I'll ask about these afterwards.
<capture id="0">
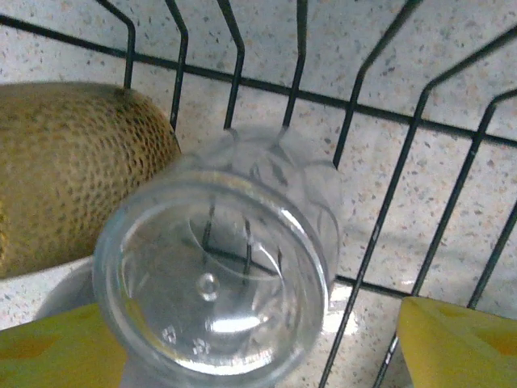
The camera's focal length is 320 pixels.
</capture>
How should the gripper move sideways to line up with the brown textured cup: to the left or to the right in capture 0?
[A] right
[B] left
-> B
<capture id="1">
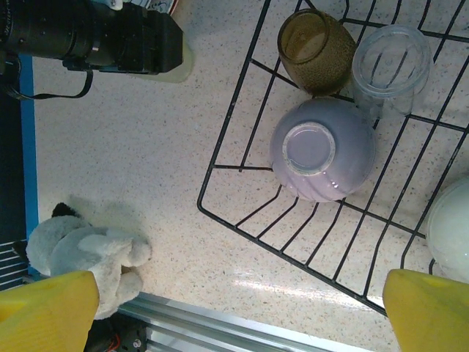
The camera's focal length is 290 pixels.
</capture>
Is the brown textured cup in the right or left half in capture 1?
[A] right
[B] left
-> A
